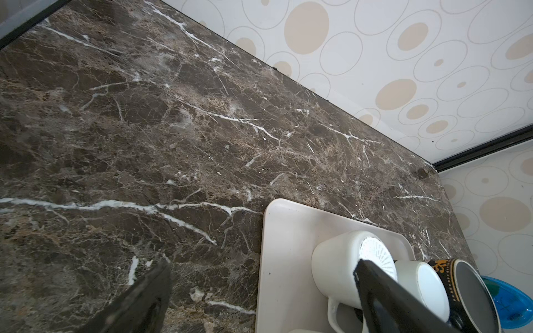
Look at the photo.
How far is it from the fingertips to the tray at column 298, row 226? Use a full sentence. Answer: The separation between the fingertips and the tray measures 0.237 metres.
Which way should the end effector shift to line up with the mug at column 337, row 254, left or right? Use a full sentence. Answer: To bring the tool in line with the mug at column 337, row 254, nudge it right.
How far must you still advance to be level with the mug at column 337, row 254? Use a full sentence. Answer: To be level with the mug at column 337, row 254, the gripper must still advance 0.116 metres.
